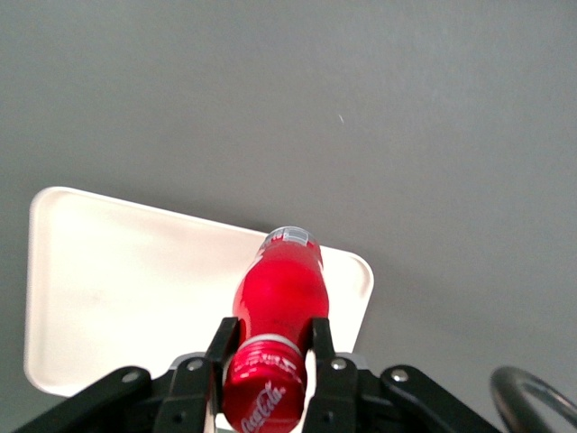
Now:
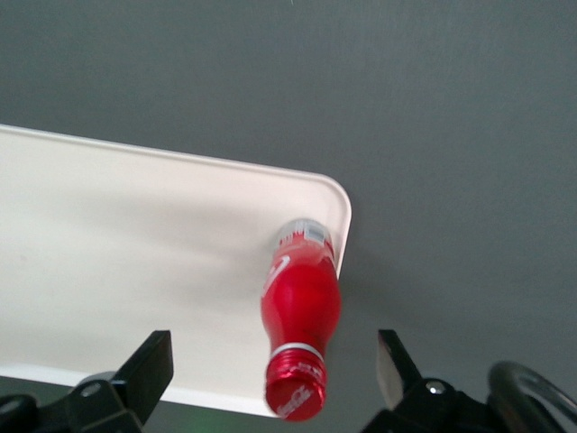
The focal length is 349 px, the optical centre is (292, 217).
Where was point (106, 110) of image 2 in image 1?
[183, 189]
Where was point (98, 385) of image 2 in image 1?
on the gripper
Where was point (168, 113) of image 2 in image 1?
[232, 195]
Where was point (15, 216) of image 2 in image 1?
[94, 265]
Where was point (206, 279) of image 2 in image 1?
hidden
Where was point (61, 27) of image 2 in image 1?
[156, 125]
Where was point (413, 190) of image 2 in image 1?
[420, 267]
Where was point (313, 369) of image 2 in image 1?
moved
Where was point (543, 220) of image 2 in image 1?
[518, 296]
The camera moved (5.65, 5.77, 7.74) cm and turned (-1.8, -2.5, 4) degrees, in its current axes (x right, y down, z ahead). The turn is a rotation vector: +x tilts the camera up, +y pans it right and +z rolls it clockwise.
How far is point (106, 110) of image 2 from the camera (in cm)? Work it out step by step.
Same point in image 1: (183, 189)
Lens distortion: small
Without the rotation = (183, 189) rotated by (1.8, 2.5, -4) degrees = (197, 185)
Parallax in x = 197 - 106 = 91 px
Pixels from centre = 197 - 292 = -95 px
Depth = (focal length * move right - pixels from centre * move ahead) / parallax = (349 * 5.65 - (-95) * 7.74) / 91 = (1971.85 - (-735.3)) / 91 = 2707.15 / 91 = 29.7 cm
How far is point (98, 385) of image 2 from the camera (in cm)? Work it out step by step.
Same point in image 1: it moves with the camera, so can't triangulate
Estimated depth: about 10.1 cm
